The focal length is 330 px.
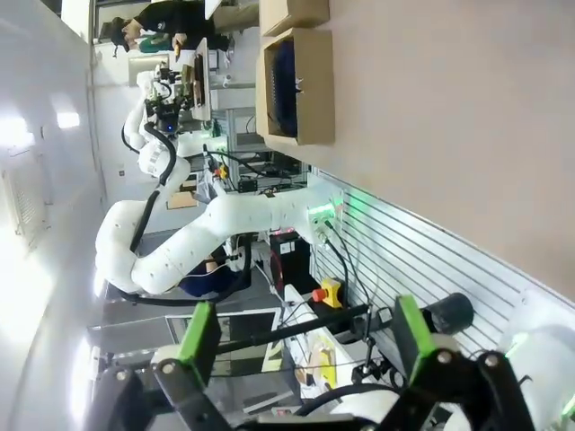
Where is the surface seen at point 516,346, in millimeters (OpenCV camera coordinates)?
(351, 192, 383)

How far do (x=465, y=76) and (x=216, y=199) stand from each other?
2.318 ft

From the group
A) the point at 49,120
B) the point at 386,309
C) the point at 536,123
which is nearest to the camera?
the point at 536,123

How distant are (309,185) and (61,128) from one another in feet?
11.390

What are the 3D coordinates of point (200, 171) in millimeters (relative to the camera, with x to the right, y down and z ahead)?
(-874, -494, 3169)

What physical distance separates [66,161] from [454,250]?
13.162ft

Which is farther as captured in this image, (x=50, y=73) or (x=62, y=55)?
(x=62, y=55)

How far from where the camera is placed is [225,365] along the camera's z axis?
1105 millimetres

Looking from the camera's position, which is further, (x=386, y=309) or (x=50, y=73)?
(x=50, y=73)

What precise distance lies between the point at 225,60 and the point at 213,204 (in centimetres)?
383.1

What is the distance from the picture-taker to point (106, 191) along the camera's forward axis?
4.912 m

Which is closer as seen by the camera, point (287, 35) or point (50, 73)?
point (287, 35)

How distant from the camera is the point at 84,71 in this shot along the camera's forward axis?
387.3cm

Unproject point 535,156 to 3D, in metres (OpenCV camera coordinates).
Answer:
(0.261, -0.068, 0.267)

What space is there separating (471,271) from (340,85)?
0.438 m

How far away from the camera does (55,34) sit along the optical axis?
2645 millimetres

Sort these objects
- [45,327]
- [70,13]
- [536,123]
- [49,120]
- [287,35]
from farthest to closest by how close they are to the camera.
[70,13] → [49,120] → [45,327] → [287,35] → [536,123]

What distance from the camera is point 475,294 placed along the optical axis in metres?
0.524

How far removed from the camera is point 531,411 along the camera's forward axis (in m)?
0.248

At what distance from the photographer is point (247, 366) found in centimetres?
116.4

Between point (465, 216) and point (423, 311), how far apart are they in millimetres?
248

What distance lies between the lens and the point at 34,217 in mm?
2253

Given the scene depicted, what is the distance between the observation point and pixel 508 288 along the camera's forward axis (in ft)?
1.458
